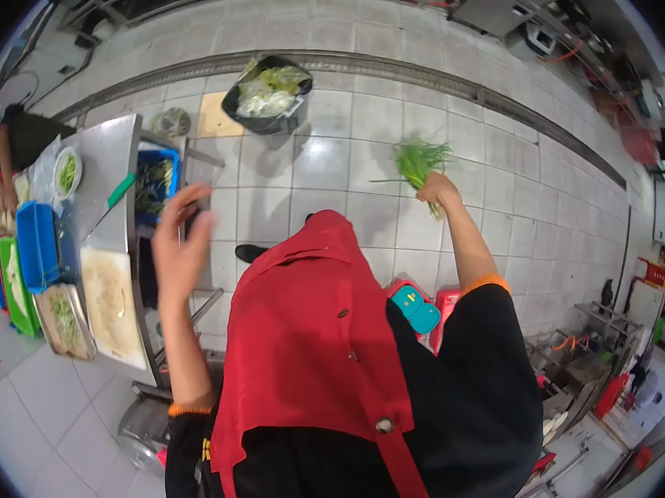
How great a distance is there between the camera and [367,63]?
1.278 meters

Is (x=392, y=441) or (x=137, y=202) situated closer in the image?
(x=392, y=441)

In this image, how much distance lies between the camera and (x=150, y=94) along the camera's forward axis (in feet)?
3.797

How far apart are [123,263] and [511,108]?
90.66 inches

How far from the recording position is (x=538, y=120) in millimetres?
1343

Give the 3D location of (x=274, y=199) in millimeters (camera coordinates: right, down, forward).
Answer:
(-314, -271, 1357)

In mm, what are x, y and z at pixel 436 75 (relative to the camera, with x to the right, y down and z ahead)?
(685, -1171, 1312)

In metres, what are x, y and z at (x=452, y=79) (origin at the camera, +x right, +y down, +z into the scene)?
(0.805, -1.168, 1.315)

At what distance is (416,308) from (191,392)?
4.030 feet

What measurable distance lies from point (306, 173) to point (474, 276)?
1118 mm

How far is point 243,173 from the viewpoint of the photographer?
132.2 cm

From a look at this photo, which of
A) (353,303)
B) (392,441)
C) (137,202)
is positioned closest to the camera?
(392,441)

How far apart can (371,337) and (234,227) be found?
127.8cm

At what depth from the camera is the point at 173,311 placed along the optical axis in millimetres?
273

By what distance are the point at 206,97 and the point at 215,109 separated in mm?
111

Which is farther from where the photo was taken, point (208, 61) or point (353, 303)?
point (208, 61)

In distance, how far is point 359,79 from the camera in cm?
128.9

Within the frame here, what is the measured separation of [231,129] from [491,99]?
5.761 ft

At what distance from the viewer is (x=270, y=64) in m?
0.807

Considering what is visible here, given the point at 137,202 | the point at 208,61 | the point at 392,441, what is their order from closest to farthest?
the point at 392,441 → the point at 137,202 → the point at 208,61

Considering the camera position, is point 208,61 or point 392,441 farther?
point 208,61

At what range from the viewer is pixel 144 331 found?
0.552 meters

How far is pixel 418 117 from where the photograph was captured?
51.93 inches
